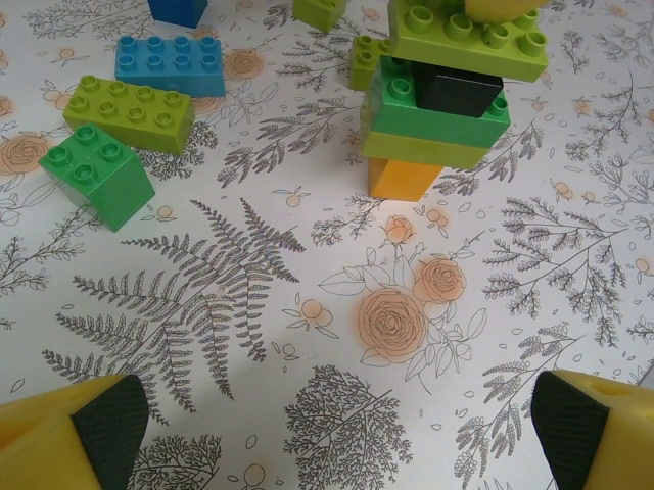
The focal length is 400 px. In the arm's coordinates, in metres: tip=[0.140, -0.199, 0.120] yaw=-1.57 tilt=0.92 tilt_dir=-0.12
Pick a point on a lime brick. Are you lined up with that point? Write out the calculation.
Lime brick: pixel (432, 33)
Going straight down, the gripper lands at: (302, 417)
Gap right in the image ≈ 0.038 m
Gap up in the image ≈ 0.126 m
Image right, in the arm's axes = (cos(yaw), sin(yaw)) = (cos(-1.57), sin(-1.57)) = (0.001, -1.000)
Image up, in the arm's axes = (-sin(yaw), cos(yaw)) = (1.000, 0.001)
Move = gap right * image right + gap up * image up = 0.038 * (0.001, -1.000) + 0.126 * (1.000, 0.001) = (0.126, -0.038) m
Target = tip + move = (0.140, -0.199) + (0.126, -0.038) = (0.266, -0.237) m
Distance to move = sqrt(0.126^2 + (-0.038)^2) = 0.132 m
Lined up (within 0.02 m)? 0.132 >= 0.02, so no
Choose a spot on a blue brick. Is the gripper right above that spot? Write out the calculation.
Blue brick: pixel (185, 65)
Going straight down, the gripper lands at: (302, 417)
Gap right in the image ≈ -0.078 m
Gap up in the image ≈ 0.197 m
Image right, in the arm's axes = (cos(yaw), sin(yaw)) = (cos(-1.57), sin(-1.57)) = (0.001, -1.000)
Image up, in the arm's axes = (-sin(yaw), cos(yaw)) = (1.000, 0.001)
Move = gap right * image right + gap up * image up = -0.078 * (0.001, -1.000) + 0.197 * (1.000, 0.001) = (0.197, 0.078) m
Target = tip + move = (0.140, -0.199) + (0.197, 0.078) = (0.337, -0.121) m
Distance to move = sqrt(0.197^2 + 0.078^2) = 0.212 m
Lined up (within 0.02 m)? 0.212 >= 0.02, so no
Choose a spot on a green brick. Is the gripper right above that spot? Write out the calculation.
Green brick: pixel (148, 117)
Going straight down, the gripper lands at: (302, 417)
Gap right in the image ≈ -0.094 m
Gap up in the image ≈ 0.158 m
Image right, in the arm's axes = (cos(yaw), sin(yaw)) = (cos(-1.57), sin(-1.57)) = (0.001, -1.000)
Image up, in the arm's axes = (-sin(yaw), cos(yaw)) = (1.000, 0.001)
Move = gap right * image right + gap up * image up = -0.094 * (0.001, -1.000) + 0.158 * (1.000, 0.001) = (0.158, 0.094) m
Target = tip + move = (0.140, -0.199) + (0.158, 0.094) = (0.298, -0.105) m
Distance to move = sqrt(0.158^2 + 0.094^2) = 0.184 m
Lined up (within 0.02 m)? 0.184 >= 0.02, so no
